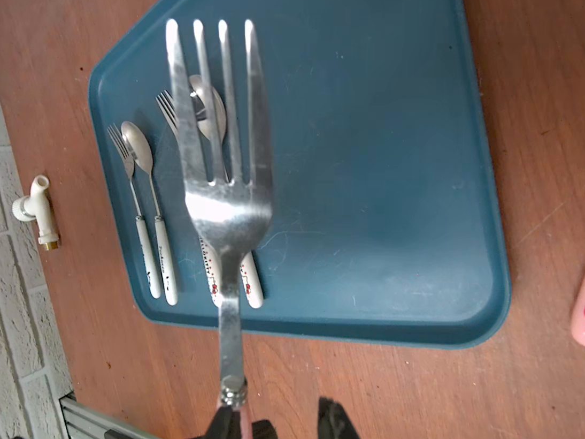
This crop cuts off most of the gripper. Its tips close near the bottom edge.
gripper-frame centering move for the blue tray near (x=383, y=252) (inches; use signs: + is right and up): [2, -1]
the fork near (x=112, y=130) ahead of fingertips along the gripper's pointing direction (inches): 13
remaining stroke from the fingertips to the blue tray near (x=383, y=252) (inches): 5
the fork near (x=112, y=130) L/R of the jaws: left
